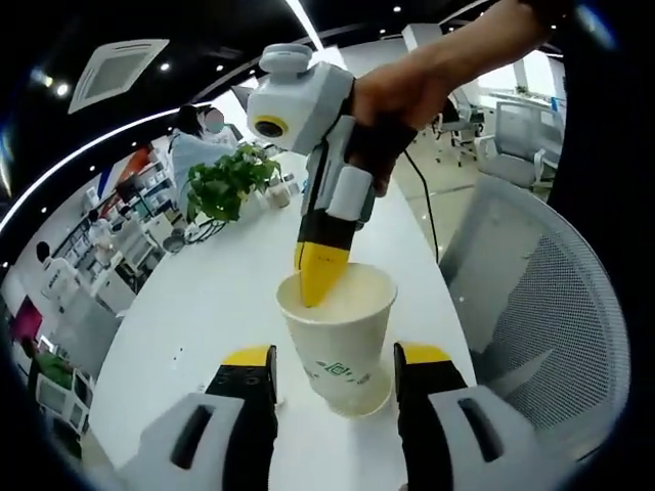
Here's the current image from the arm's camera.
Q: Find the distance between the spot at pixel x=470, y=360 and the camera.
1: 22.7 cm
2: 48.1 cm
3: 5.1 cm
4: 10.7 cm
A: 1: 22.7 cm
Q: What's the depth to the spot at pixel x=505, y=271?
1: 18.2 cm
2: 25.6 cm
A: 2: 25.6 cm
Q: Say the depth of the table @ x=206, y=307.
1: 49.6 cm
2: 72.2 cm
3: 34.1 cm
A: 1: 49.6 cm
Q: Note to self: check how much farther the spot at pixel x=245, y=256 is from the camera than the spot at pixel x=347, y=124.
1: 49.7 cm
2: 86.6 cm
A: 1: 49.7 cm
